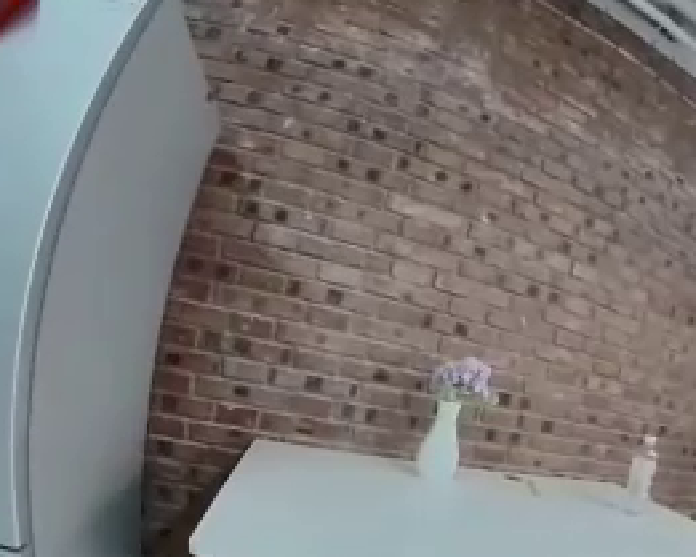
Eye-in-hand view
Please estimate how far the point at (385, 91) lies from the point at (262, 502). (Unit: metres) Roughly is fine.
1.1 metres
What is the distance between the camera and the point at (582, 363), in metres? Roughly is fine.
1.1 metres
I need the actual distance from the point at (601, 451) to the point at (438, 129), not the on-screen one. (Unit: metres) Roughly is fine.
1.2 metres
Can you tell if the point at (385, 91) is more than 0.6 metres away from the camera?
Yes
Does the gap between the lens and the point at (262, 502) exceed 1.1 metres?
No
what depth is the point at (564, 65) at
(Unit: metres) Roughly is fine.
1.3 metres
